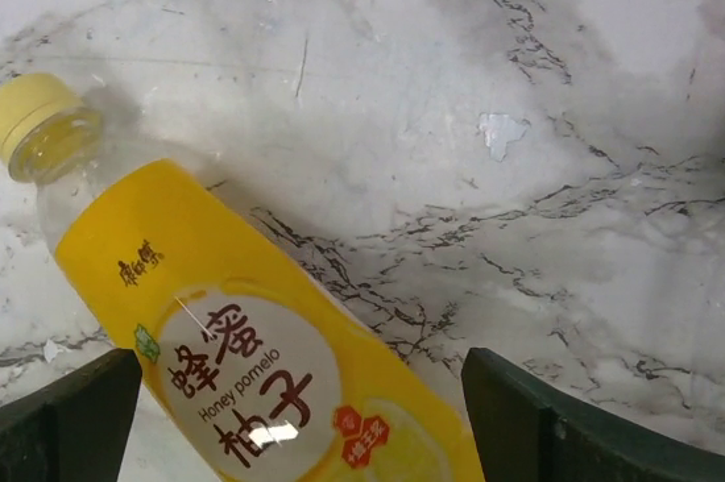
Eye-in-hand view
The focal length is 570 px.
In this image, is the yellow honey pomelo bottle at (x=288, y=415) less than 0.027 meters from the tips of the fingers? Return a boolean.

True

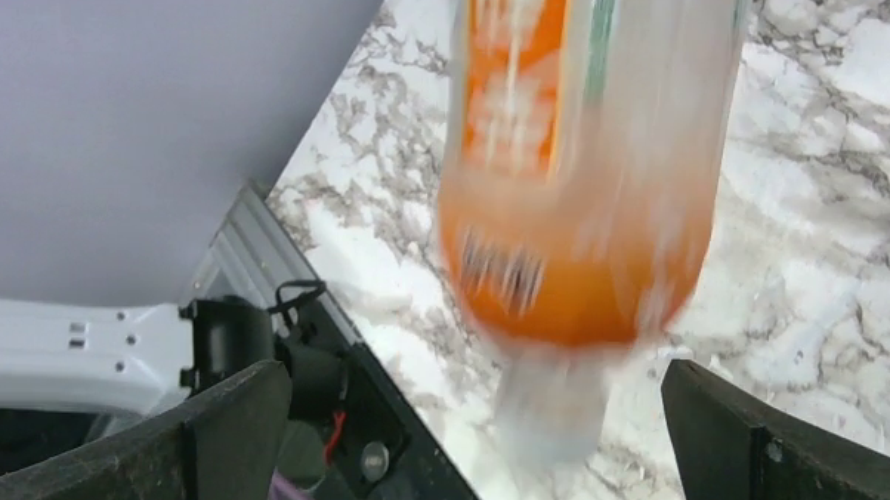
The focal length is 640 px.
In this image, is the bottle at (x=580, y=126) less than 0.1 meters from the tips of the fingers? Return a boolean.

True

